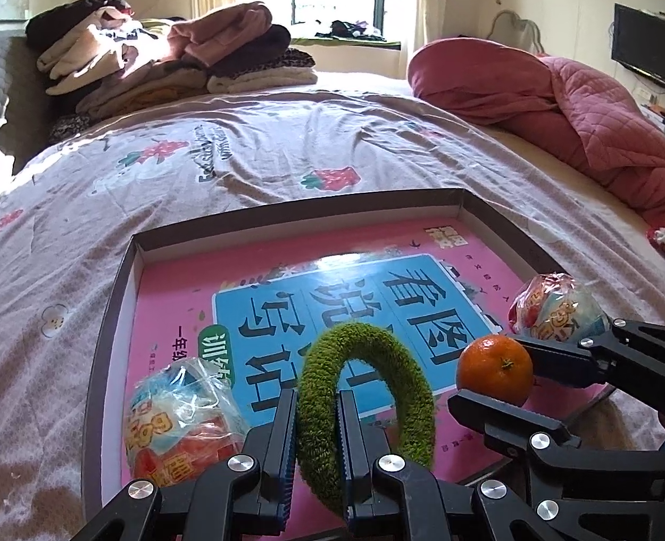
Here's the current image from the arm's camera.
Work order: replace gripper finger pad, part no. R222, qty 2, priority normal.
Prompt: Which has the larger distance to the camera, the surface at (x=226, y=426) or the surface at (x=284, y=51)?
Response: surface at (x=284, y=51)

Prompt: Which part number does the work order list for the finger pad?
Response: The work order lists part number R222.

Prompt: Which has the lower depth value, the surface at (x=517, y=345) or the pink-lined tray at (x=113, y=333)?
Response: surface at (x=517, y=345)

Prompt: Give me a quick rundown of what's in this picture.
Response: Black gripper arms reach over a shallow box on a bed, holding a fuzzy green ring near a small orange fruit and two plastic-wrapped items, with piled clothes and a pink quilt behind.

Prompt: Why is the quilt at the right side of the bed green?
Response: It's not green, it's pink.

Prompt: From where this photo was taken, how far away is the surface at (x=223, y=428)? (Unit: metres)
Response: 0.094

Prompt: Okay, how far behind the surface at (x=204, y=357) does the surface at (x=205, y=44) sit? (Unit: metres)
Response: 0.667

